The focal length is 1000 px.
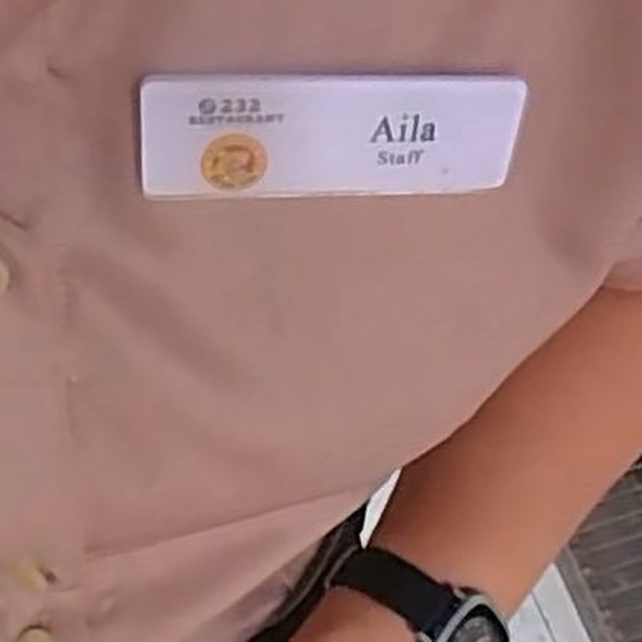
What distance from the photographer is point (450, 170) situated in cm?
20.5

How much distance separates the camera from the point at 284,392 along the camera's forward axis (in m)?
0.219

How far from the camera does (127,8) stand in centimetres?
17.9

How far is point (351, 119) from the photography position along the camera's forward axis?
195 mm

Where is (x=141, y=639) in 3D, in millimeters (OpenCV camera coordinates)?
(-54, 96, 301)

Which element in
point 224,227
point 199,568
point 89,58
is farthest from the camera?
point 199,568

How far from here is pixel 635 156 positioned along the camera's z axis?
209mm

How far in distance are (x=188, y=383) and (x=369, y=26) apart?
0.274 feet

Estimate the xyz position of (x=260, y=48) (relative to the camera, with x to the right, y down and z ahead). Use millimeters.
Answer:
(-12, -51, 188)

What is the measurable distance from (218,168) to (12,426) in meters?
0.072

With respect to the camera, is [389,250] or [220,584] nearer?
[389,250]

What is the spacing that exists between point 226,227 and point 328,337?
3.3 cm

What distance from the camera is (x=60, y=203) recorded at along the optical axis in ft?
0.664

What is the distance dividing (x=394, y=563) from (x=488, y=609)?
0.034 meters

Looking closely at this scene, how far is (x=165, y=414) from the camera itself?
0.716 ft

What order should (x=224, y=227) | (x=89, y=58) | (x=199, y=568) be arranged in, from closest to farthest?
(x=89, y=58)
(x=224, y=227)
(x=199, y=568)

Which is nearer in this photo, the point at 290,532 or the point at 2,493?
the point at 2,493

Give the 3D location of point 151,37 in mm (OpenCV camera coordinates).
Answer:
(-31, -52, 183)

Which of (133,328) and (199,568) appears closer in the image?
(133,328)

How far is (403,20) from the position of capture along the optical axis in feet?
0.629

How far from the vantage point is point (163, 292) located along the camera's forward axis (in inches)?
8.33

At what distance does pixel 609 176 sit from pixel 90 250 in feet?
0.363
